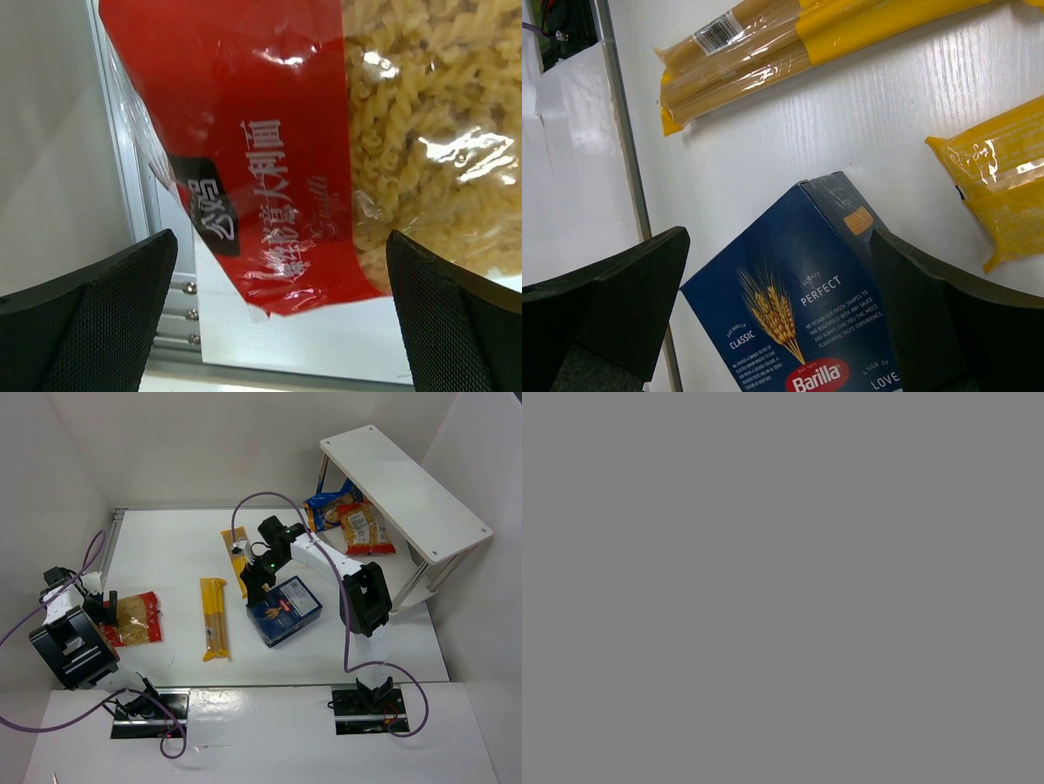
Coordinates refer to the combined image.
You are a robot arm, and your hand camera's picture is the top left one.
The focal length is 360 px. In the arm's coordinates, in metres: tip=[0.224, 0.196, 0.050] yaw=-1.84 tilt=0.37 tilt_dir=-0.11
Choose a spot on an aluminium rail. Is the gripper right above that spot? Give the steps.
Aluminium rail: pixel (128, 201)
Where the gripper would land: (279, 235)
Error right in the image ≈ -0.096 m
Error up in the image ≈ -0.022 m (measured in the arm's xy plane; from this camera angle, the point appears above the landing spot)
Image right, in the arm's axes = (cos(yaw), sin(yaw)) = (cos(-1.84), sin(-1.84)) = (-0.266, -0.964)
Image up, in the arm's axes = (-sin(yaw), cos(yaw)) = (0.964, -0.266)
Move = error right · image right + error up · image up = -0.096 · (-0.266, -0.964) + (-0.022) · (0.964, -0.266) = (0.004, 0.098) m
Target = tip + move = (0.224, 0.196) + (0.004, 0.098) = (0.228, 0.294) m
Length of the move = √(0.004² + 0.098²) = 0.098 m
Lined up (within 0.02 m)? 0.098 ≥ 0.02, so no
